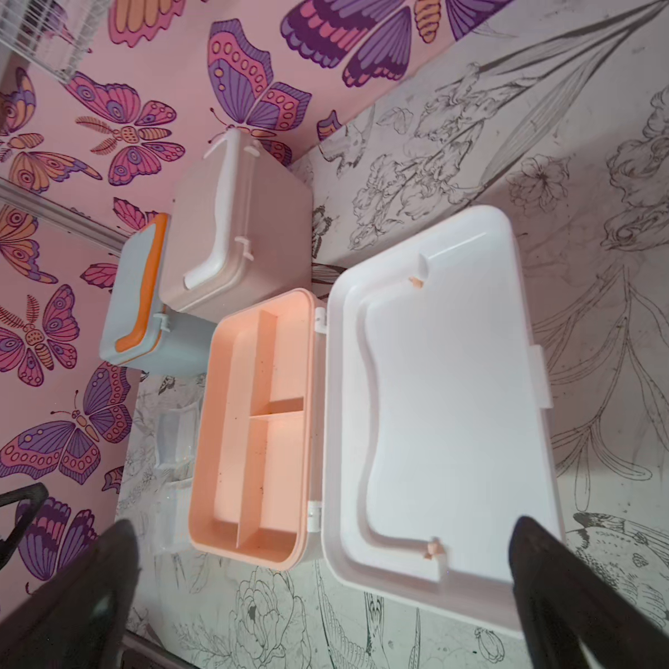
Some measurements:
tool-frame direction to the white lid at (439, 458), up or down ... Down.
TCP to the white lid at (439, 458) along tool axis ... 0.111 m.
